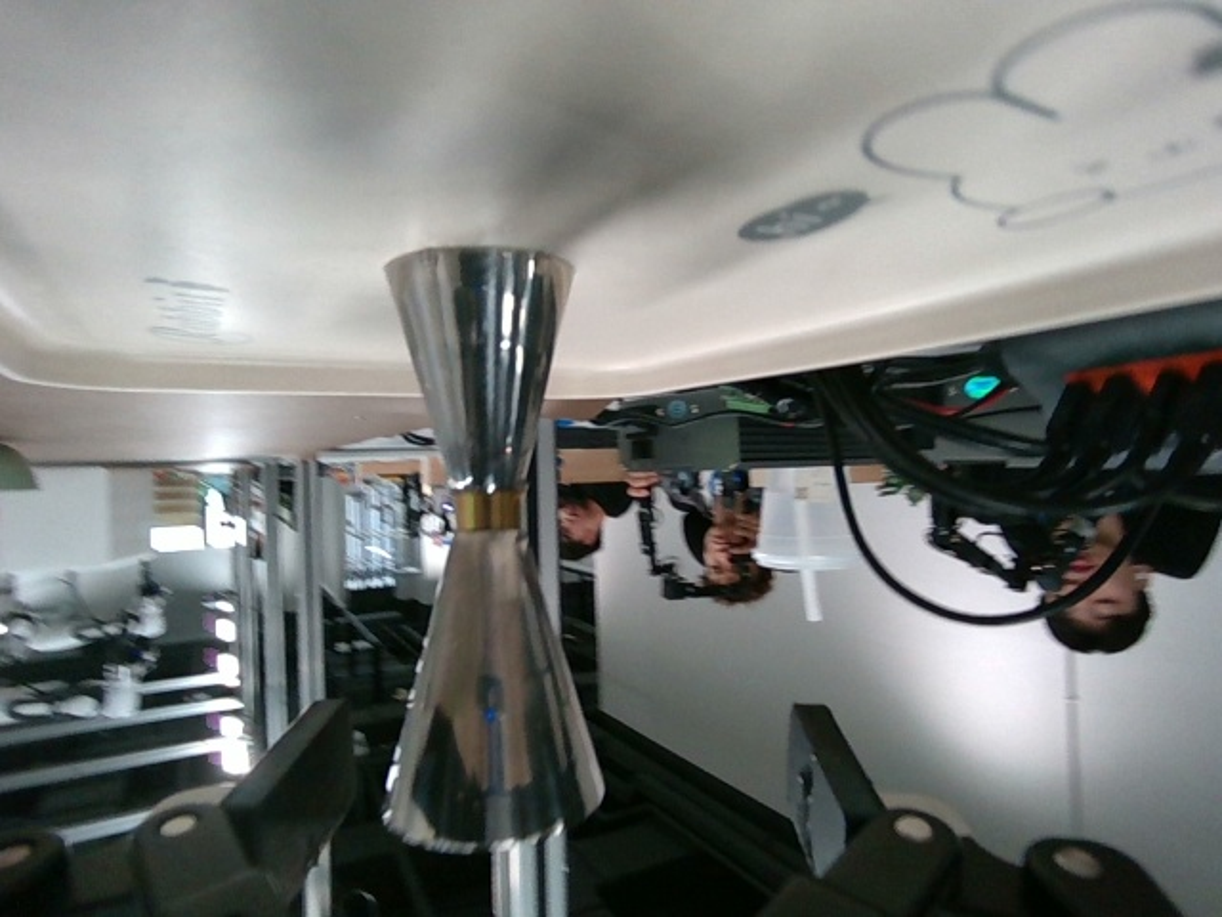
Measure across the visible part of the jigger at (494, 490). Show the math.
Actual span ~ 11.2 cm
Edges: (493, 851), (495, 249)
Span in the image = sqrt((495 - 493)**2 + (851 - 249)**2) = 602 px
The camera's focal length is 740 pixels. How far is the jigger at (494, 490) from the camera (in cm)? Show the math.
Depth = focal length * actual span / span in the image = 740 * 11.2 / 602 = 13.8 cm
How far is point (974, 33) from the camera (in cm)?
7.5
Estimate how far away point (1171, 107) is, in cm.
9.4
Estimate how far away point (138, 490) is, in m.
2.29
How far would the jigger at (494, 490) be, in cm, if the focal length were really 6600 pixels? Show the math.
Depth = focal length * actual span / span in the image = 6600 * 11.2 / 602 = 122.8 cm
